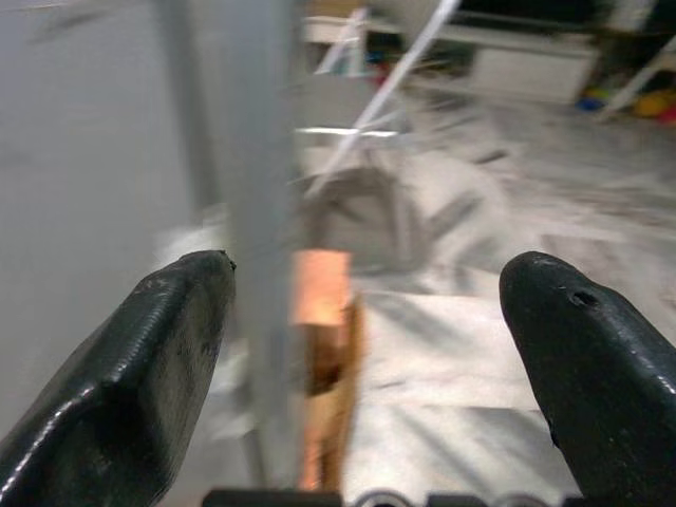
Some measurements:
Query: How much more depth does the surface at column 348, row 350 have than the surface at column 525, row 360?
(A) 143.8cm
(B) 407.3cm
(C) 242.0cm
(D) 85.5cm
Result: D
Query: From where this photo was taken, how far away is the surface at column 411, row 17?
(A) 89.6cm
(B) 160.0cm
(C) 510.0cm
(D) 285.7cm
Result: A
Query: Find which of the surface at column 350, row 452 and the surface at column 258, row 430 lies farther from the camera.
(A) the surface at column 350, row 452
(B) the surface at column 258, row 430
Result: A
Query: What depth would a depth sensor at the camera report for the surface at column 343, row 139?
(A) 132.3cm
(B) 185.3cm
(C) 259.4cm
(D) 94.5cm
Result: D
